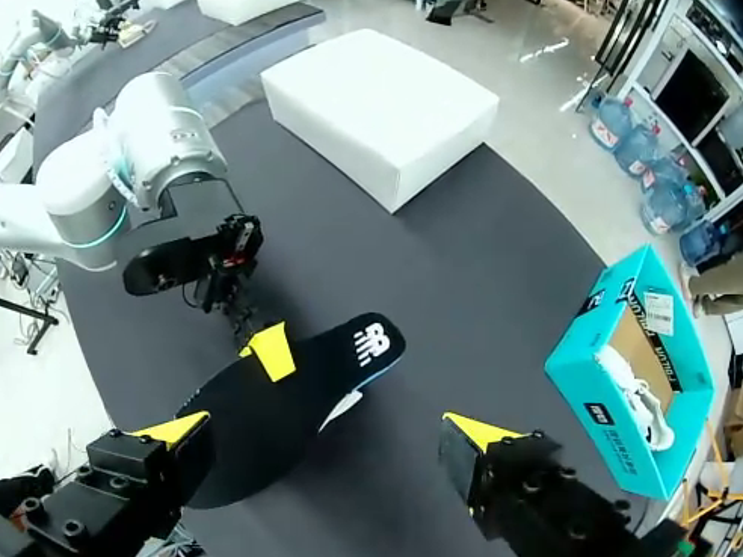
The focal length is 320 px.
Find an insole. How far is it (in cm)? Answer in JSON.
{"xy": [283, 408], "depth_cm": 22.2}
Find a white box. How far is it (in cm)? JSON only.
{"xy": [381, 98], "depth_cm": 46.2}
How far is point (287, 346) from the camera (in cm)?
23.7
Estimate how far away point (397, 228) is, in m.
0.548
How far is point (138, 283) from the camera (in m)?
0.214
